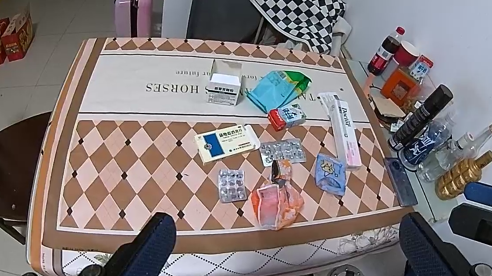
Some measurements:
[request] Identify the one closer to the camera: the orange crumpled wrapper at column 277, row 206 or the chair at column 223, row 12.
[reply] The orange crumpled wrapper
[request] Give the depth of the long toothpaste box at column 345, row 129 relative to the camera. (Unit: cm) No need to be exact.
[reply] 71 cm
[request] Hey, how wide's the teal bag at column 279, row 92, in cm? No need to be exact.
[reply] 10 cm
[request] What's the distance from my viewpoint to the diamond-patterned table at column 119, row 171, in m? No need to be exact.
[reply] 0.48 m
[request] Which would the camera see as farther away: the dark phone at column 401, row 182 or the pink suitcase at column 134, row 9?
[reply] The pink suitcase
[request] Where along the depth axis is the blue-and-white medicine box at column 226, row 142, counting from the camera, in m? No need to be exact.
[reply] 0.59 m
